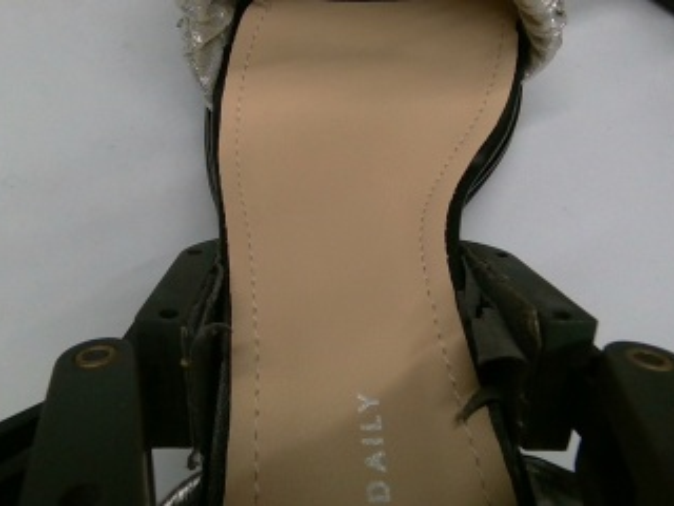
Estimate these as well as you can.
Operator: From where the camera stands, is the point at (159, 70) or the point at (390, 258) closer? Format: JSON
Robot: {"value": "point at (390, 258)"}
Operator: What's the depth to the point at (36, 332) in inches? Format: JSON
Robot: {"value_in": 4.3}
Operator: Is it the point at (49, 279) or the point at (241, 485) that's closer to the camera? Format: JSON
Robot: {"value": "point at (241, 485)"}
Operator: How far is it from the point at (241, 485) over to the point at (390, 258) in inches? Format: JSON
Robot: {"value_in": 1.8}
